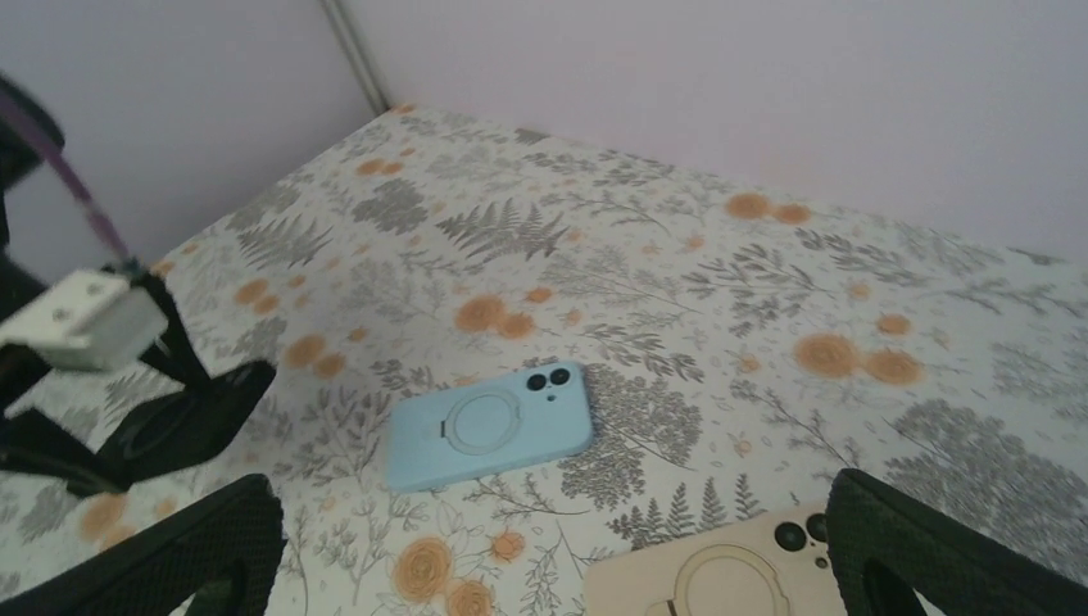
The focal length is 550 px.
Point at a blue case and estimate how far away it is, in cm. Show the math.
Position in the image: (485, 429)
Endpoints: (388, 450), (588, 403)
Size in pixels = √((588 - 388)² + (450 - 403)²) = 205 px
Physical size ≈ 15.0 cm
Distance = focal length × physical size / size in pixels = 550 × 15.0 / 205 = 40.2 cm
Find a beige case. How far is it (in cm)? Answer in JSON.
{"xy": [719, 571], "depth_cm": 29.5}
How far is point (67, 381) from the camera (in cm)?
57.2
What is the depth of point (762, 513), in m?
0.321
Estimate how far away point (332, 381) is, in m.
0.479
